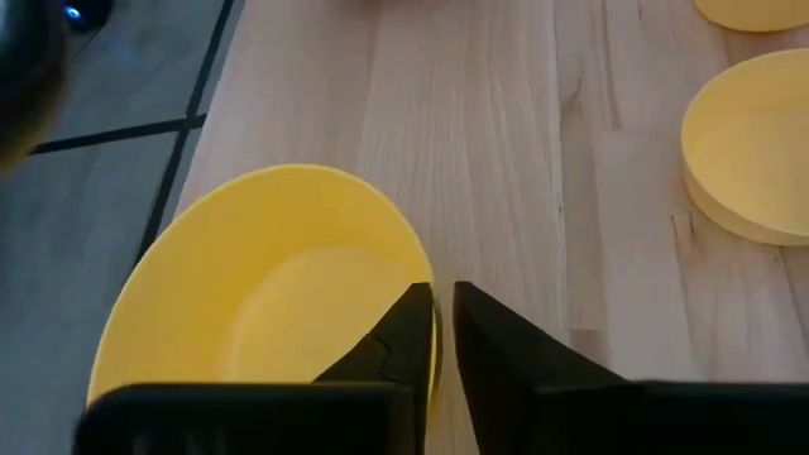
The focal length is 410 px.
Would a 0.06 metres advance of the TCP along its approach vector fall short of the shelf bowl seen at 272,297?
no
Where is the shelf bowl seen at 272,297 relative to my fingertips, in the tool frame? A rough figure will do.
0.06 metres to the left, 0.02 metres down, 0.04 metres forward
